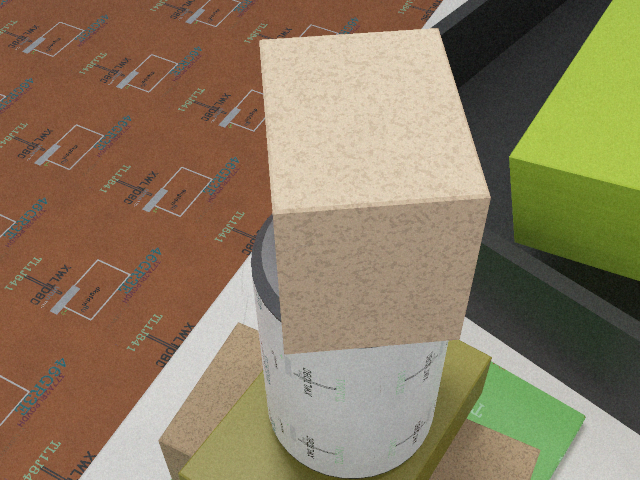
Query: The box at pixel (370, 189) is how far from the camera? Answer in a sentence.
Result: The estimated depth of the box at pixel (370, 189) from the camera is 8.3 inches.
Query: Checking: how far is the point at (543, 140) from my camera right now? Answer in a sentence.
Result: The estimated depth of the point at (543, 140) from the camera is 18.4 inches.
Query: Estimate, in the real 3D scene, the distance from the box at pixel (370, 189) to the point at (535, 363). Answer in a sentence.
Result: The direct distance between the box at pixel (370, 189) and the point at (535, 363) works out to 13.1 inches.
